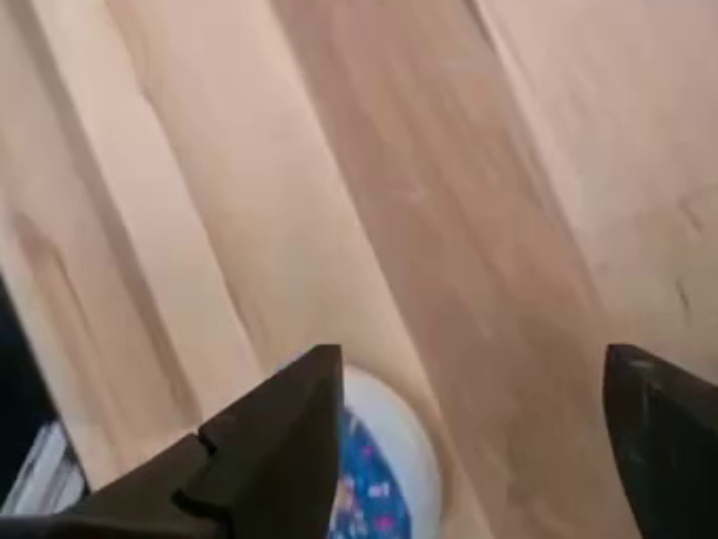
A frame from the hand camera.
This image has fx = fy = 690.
- closer to camera: point (100, 197) or the blue donut @ (374, 493)?
(A) point (100, 197) (B) the blue donut @ (374, 493)
- (B)
- I'd like the distance from the camera to point (300, 508).
(A) 38mm (B) 81mm
- (B)
- Is the separation between point (579, 265) and the camera under 200mm?
(A) Yes (B) No
- (A)
- Please determine whether point (129, 195) is closer to the camera than point (309, 134).
(A) Yes (B) No
- (B)
- Kindly provide the distance between point (309, 134) and point (579, 265).
(A) 46mm (B) 69mm
- (B)
- Which is farther away in this picture, point (341, 106) or point (53, 271)?
(A) point (53, 271) (B) point (341, 106)
- (A)
